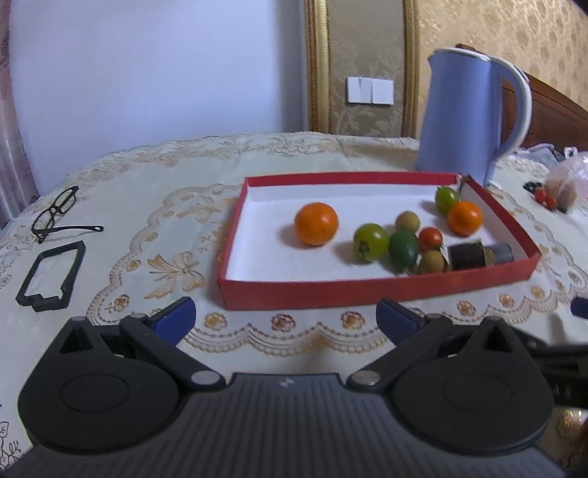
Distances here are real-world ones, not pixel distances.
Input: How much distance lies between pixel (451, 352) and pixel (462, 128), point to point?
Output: 39.3 centimetres
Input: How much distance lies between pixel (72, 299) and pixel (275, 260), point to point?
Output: 21.9 centimetres
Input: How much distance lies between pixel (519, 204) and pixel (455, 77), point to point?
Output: 23.4 centimetres
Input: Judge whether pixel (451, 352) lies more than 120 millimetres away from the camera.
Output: nope
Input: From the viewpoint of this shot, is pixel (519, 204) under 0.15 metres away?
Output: nope
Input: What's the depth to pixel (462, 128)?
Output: 33.8 centimetres
